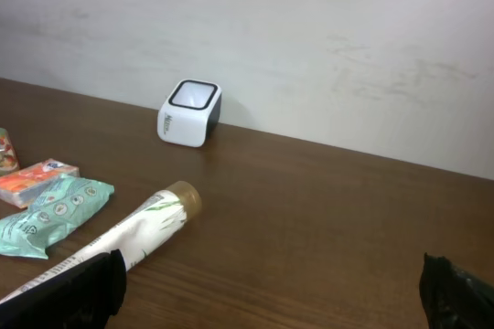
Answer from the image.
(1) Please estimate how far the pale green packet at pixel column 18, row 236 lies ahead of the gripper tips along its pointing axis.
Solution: About 11.9cm, forward only.
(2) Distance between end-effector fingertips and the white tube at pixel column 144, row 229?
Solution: My estimate: 22.7cm.
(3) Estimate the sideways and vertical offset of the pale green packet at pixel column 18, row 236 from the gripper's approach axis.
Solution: It's 20.0cm to the left and 8.1cm down in the gripper's frame.
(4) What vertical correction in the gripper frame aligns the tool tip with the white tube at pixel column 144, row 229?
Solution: The TCP, moving up or down in the gripper's own frame to center on the white tube at pixel column 144, row 229, needs to go 10.6cm down.
